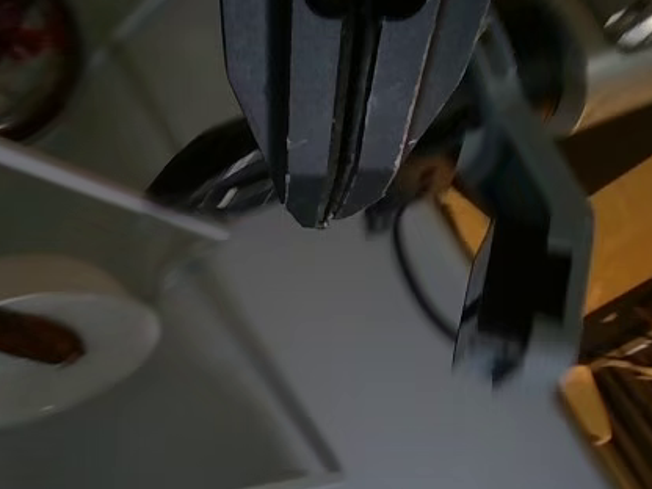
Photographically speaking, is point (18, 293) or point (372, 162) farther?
point (18, 293)

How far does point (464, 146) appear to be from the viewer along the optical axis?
214 mm

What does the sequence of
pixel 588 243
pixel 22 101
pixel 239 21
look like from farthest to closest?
pixel 22 101 > pixel 588 243 > pixel 239 21

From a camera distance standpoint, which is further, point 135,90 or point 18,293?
point 135,90

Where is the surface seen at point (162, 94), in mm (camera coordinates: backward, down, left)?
(-476, -113, 125)

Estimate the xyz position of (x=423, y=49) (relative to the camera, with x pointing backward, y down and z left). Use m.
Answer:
(-0.073, -0.022, -0.011)

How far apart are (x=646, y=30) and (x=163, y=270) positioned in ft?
1.042

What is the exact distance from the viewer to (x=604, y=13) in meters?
0.220

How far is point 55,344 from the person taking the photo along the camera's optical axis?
0.360 meters

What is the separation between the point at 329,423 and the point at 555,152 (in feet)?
0.745

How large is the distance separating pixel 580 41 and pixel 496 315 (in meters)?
0.101

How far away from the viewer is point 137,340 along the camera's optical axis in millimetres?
371

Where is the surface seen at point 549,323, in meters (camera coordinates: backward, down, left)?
(-0.175, 0.022, -0.061)

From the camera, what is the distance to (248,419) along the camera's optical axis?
0.385 metres

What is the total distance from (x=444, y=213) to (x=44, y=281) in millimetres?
216

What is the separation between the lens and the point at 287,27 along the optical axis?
0.072 m

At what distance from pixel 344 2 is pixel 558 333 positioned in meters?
0.130

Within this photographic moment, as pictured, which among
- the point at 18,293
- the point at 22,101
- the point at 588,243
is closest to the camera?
the point at 588,243

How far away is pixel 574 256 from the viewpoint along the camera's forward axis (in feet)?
0.592

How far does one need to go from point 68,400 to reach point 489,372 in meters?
0.303

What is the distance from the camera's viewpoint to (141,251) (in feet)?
1.454

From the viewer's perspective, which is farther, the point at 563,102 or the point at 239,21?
the point at 563,102

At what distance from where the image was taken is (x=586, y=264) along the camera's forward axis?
0.588ft
